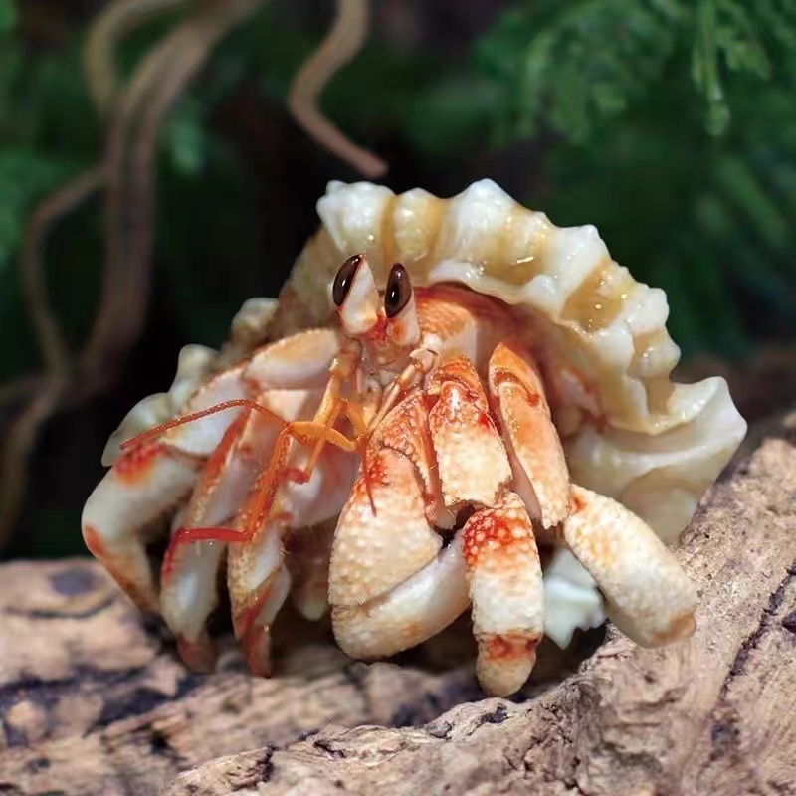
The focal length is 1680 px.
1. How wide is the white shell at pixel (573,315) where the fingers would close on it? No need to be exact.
approx. 4 cm
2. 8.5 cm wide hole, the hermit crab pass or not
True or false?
true
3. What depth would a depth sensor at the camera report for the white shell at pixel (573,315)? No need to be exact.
approx. 13 cm
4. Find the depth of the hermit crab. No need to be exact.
approx. 13 cm
